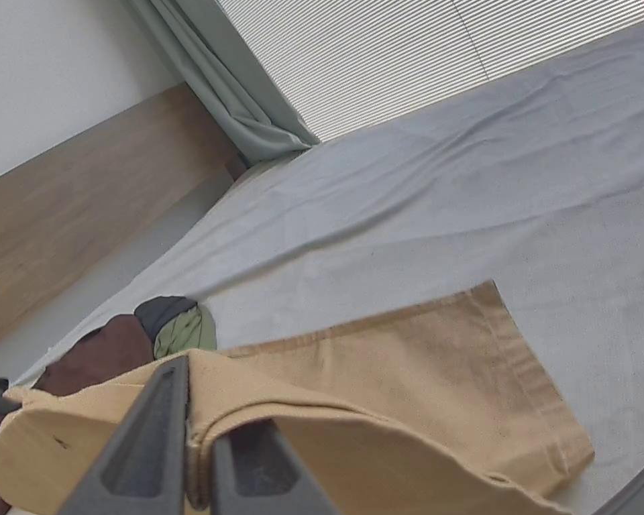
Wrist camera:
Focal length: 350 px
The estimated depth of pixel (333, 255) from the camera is 0.607 meters.
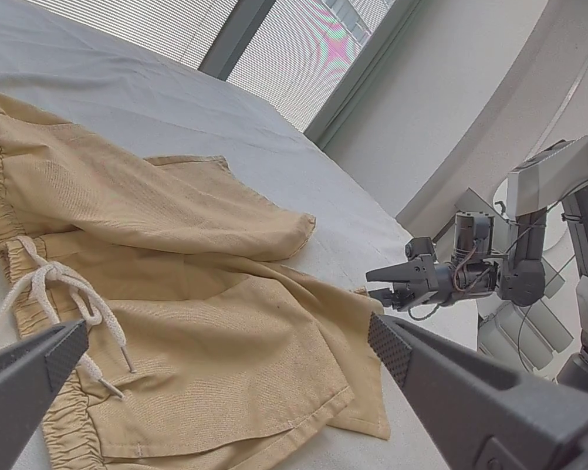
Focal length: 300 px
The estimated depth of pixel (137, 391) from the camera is 0.185 meters.
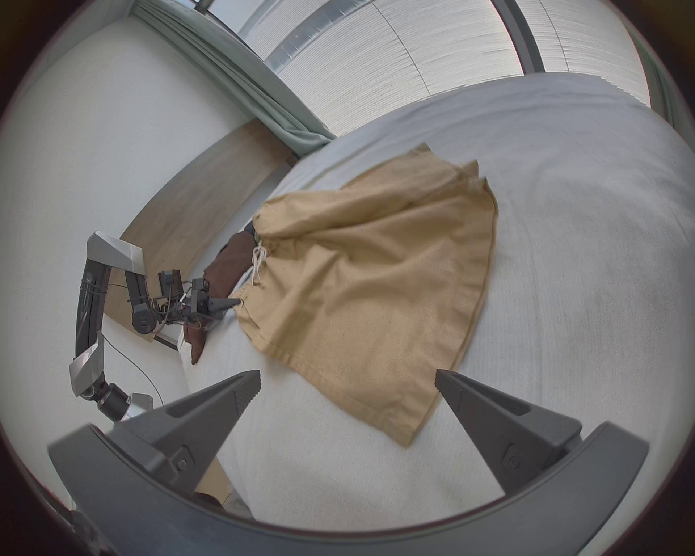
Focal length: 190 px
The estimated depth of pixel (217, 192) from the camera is 0.864 meters.
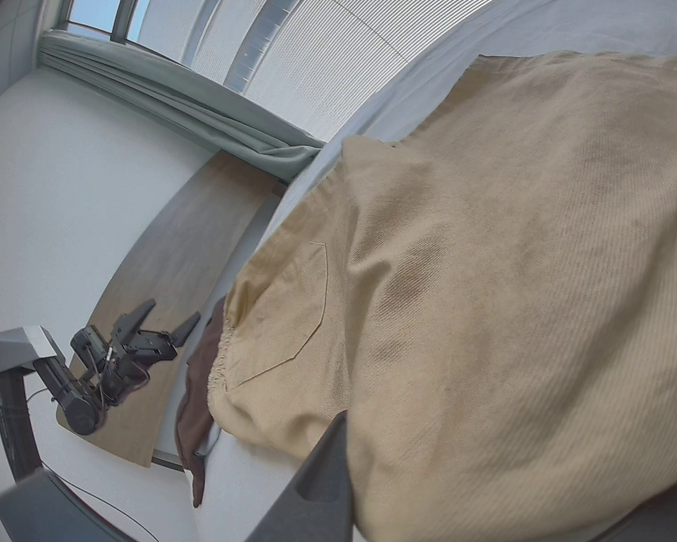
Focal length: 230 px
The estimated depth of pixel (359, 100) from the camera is 1.005 meters.
